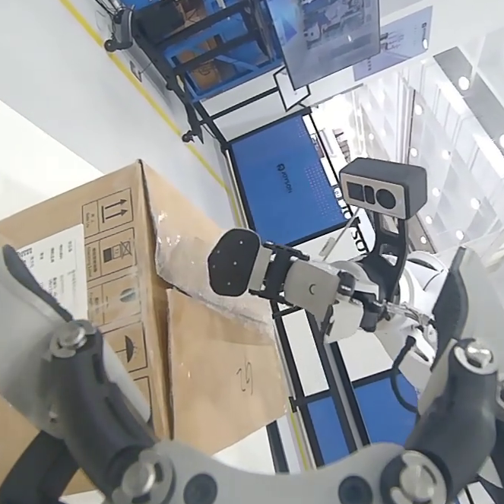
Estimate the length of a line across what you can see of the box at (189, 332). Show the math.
Actual size ≈ 30.8 cm
Edge pixels: (67, 193), (268, 422)
Size in the image = √((268 − 67)² + (422 − 193)²) = 305 px
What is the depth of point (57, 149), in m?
0.46
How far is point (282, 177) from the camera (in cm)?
375.0
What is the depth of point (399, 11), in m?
3.26
